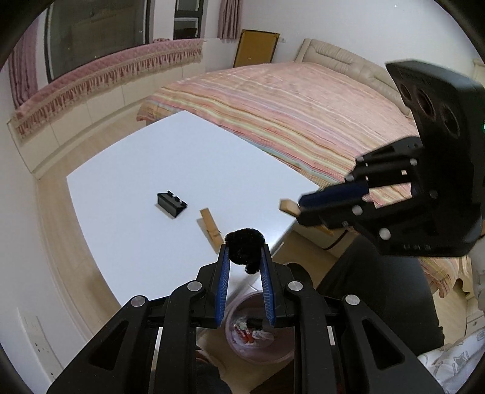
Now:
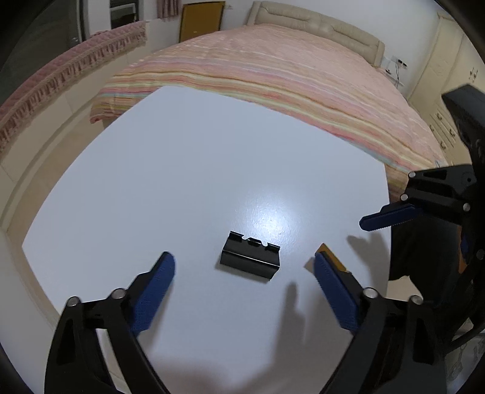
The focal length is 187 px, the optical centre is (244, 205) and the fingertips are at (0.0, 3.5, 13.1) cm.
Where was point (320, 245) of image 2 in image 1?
[204, 208]
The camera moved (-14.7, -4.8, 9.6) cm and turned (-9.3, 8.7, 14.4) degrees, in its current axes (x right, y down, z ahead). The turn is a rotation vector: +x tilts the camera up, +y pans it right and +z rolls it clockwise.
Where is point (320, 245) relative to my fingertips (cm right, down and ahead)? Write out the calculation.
Match in image 1: (204, 208)
Lens distortion: small
Without the rotation = (204, 208) rotated by (9.3, -8.7, -14.4) degrees = (171, 191)
Shift in x = 171 - 320 = -149 px
Pixels from centre = 171 - 244 = -73 px
Depth = (focal length · move right - pixels from centre · move ahead) / shift = (187 · (-14.7) - (-73) · 9.6) / (-149) = (-2748.9 - (-700.8)) / (-149) = -2048.1 / (-149) = 13.7 cm
Right of the camera ≈ 6.1 cm
Down from the camera ≈ 3.2 cm
Offset = (right, down, depth) - fingertips = (6.1, 3.2, 13.7) - (0.0, 3.5, 13.1) = (6.1, -0.3, 0.6) cm
Between the fingers? no
